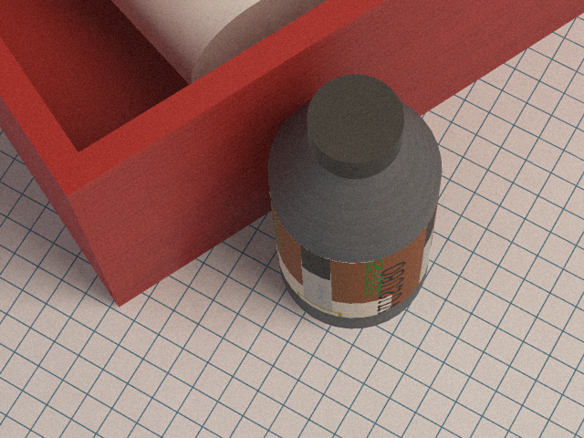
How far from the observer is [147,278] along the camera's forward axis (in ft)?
1.950

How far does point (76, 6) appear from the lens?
644 mm

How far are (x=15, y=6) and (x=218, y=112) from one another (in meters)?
0.174

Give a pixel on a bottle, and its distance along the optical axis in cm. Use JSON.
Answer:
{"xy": [354, 202], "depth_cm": 49.7}

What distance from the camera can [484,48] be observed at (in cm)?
60.4

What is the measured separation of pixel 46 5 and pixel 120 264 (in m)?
0.137

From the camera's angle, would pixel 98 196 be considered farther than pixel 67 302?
No

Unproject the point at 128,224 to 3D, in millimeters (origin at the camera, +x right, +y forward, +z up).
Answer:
(-56, 538, -2)

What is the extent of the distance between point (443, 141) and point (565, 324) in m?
0.087

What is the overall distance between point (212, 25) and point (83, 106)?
0.298 ft

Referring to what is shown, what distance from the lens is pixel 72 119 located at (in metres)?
0.627

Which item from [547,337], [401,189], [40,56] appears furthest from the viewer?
[40,56]

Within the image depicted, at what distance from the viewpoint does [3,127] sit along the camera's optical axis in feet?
1.999

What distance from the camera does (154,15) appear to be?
0.575 meters

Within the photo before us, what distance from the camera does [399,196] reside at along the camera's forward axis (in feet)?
1.645

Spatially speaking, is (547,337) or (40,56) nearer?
(547,337)

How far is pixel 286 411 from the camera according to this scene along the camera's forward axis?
58.6cm

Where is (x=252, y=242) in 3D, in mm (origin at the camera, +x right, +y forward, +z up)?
(-15, 610, -9)
